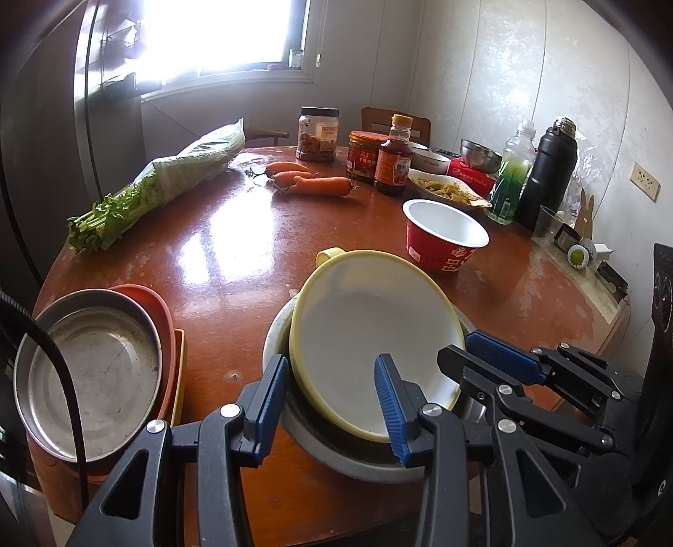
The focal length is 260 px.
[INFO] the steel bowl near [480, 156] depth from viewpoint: 18.1 inches
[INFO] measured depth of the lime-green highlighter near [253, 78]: lime-green highlighter not visible
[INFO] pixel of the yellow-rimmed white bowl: [374, 328]
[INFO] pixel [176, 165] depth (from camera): 12.3 inches
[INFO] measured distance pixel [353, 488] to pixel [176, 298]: 8.5 inches
